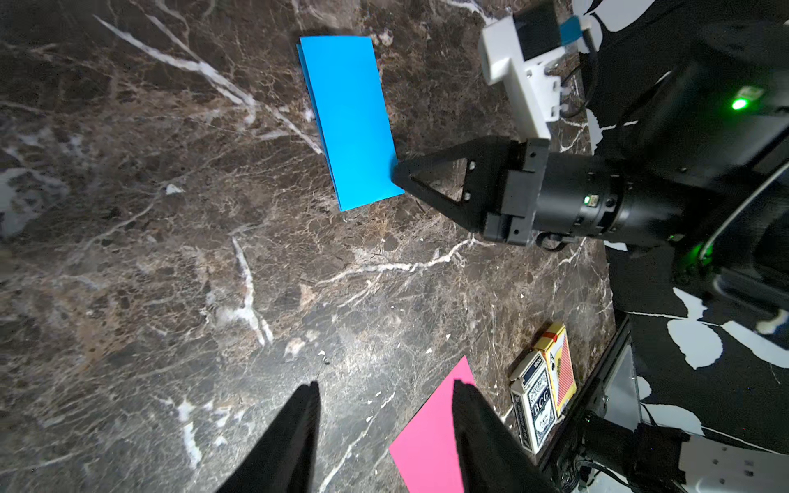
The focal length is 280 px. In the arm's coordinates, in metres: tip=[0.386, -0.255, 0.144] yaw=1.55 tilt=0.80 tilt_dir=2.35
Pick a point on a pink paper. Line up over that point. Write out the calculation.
Pink paper: pixel (423, 449)
Going straight down, the gripper lands at: (286, 327)
Error right in the picture ≈ 0.134 m
Error up in the picture ≈ -0.127 m
Picture right, in the arm's axes = (cos(yaw), sin(yaw)) = (cos(1.55), sin(1.55)) = (0.021, 1.000)
Picture up, in the arm's axes = (-sin(yaw), cos(yaw)) = (-1.000, 0.021)
Move = error right * picture right + error up * picture up = 0.134 * (0.021, 1.000) + (-0.127) * (-1.000, 0.021) = (0.130, 0.131) m
Goal = tip + move = (0.386, -0.255) + (0.130, 0.131) = (0.516, -0.124) m
Distance to move = sqrt(0.130^2 + 0.131^2) = 0.185 m
Lined up before the move (within 0.02 m)? 0.185 >= 0.02, so no
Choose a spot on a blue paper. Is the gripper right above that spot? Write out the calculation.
Blue paper: pixel (338, 58)
Going straight down, the gripper lands at: (286, 327)
Error right in the picture ≈ 0.028 m
Error up in the picture ≈ 0.185 m
Picture right, in the arm's axes = (cos(yaw), sin(yaw)) = (cos(1.55), sin(1.55)) = (0.021, 1.000)
Picture up, in the arm's axes = (-sin(yaw), cos(yaw)) = (-1.000, 0.021)
Move = error right * picture right + error up * picture up = 0.028 * (0.021, 1.000) + 0.185 * (-1.000, 0.021) = (-0.184, 0.032) m
Goal = tip + move = (0.386, -0.255) + (-0.184, 0.032) = (0.202, -0.223) m
Distance to move = sqrt((-0.184)^2 + 0.032^2) = 0.187 m
Lined up (within 0.02 m)? 0.187 >= 0.02, so no
